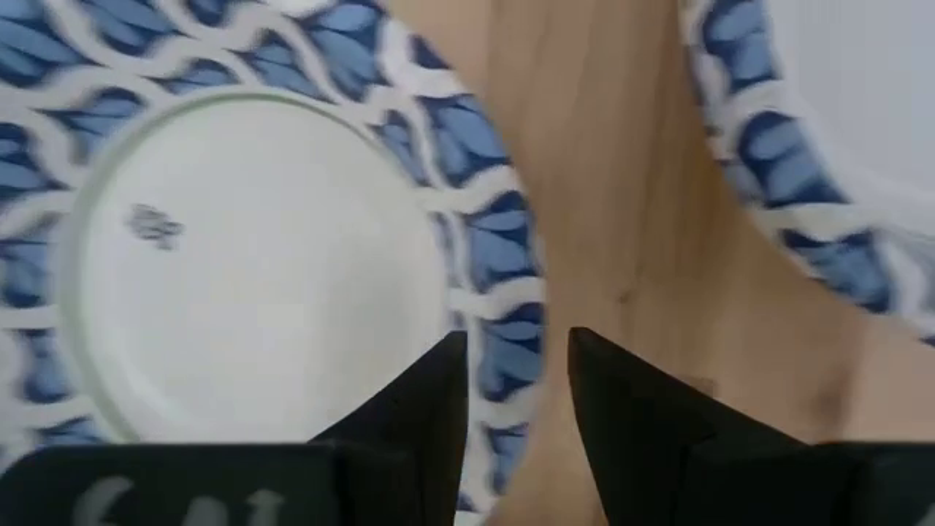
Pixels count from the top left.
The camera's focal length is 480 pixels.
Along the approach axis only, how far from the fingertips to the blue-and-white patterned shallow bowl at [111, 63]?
39 mm.
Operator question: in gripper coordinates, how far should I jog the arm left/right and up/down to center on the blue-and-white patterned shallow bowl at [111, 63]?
It's 106 mm left and 64 mm up in the gripper's frame.
